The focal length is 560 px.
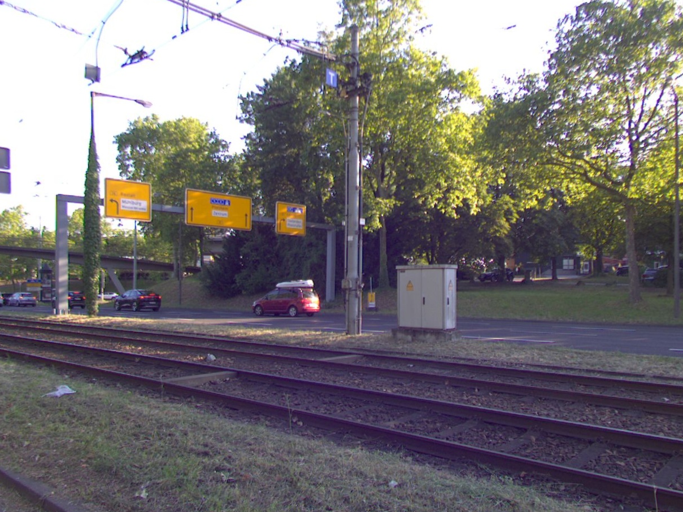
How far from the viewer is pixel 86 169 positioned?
2507 centimetres

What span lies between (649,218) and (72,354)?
3722 cm

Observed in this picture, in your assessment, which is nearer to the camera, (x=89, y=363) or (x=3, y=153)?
(x=3, y=153)

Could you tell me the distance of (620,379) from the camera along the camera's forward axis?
9.01m

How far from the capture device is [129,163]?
66.5 meters

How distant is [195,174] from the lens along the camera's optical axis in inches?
1882

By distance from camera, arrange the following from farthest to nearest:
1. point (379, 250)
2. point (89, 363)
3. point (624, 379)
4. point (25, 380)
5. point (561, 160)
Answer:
point (379, 250), point (561, 160), point (89, 363), point (624, 379), point (25, 380)

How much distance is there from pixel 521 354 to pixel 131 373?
740cm

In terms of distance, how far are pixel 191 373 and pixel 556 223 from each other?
5000 centimetres

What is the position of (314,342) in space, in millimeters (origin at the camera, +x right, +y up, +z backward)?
(-669, -2155, -14300)

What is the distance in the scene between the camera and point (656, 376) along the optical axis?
29.2 ft

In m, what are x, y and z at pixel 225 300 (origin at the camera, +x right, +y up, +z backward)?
(-10.41, -3.86, -50.51)

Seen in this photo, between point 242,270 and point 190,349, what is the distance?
3730 centimetres

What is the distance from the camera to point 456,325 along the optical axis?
13.1 m

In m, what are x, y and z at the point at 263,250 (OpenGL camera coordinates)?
(-6.68, 0.46, -48.52)

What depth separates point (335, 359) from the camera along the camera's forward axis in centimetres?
1131

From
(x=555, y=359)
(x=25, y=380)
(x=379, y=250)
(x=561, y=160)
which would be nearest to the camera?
(x=25, y=380)

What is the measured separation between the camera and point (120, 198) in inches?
1151

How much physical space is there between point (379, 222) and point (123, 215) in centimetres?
1716

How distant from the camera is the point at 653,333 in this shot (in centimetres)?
1972

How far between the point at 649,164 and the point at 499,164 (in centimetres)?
705

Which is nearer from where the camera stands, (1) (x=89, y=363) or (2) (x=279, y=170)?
(1) (x=89, y=363)

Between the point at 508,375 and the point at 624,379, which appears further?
the point at 508,375
